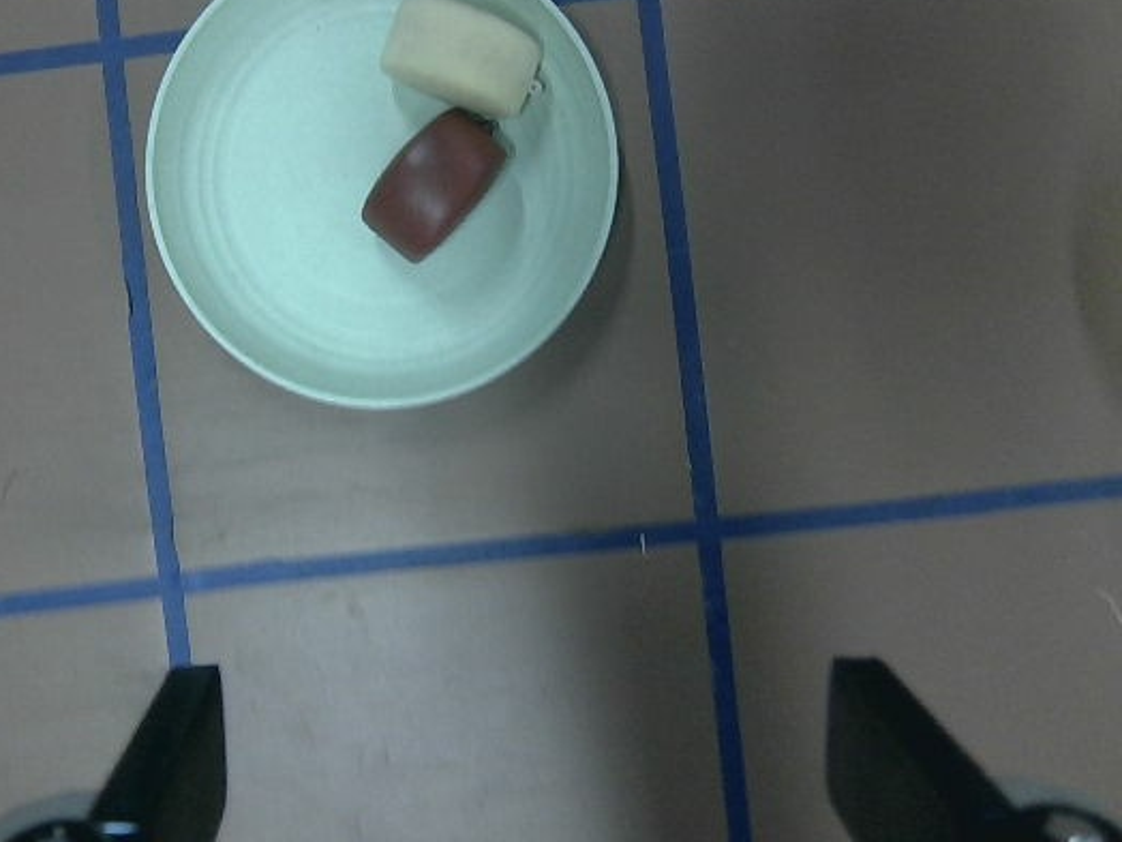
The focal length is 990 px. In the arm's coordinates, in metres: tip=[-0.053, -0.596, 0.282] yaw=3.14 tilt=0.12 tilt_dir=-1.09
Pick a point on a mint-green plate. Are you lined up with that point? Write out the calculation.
Mint-green plate: pixel (281, 118)
Going straight down, the gripper lands at: (507, 460)
Offset right in the picture ≈ -0.099 m
Offset up in the picture ≈ 0.153 m
Picture right, in the arm's axes = (cos(yaw), sin(yaw)) = (cos(3.14), sin(3.14)) = (-1.000, 0.002)
Picture up, in the arm's axes = (-sin(yaw), cos(yaw)) = (-0.002, -1.000)
Move = offset right × picture right + offset up × picture up = -0.099 × (-1.000, 0.002) + 0.153 × (-0.002, -1.000) = (0.099, -0.153) m
Goal = tip + move = (-0.053, -0.596) + (0.099, -0.153) = (0.046, -0.749) m
Length of the move = √(0.099² + (-0.153)²) = 0.182 m
Lined up (within 0.02 m)? 0.182 ≥ 0.02, so no
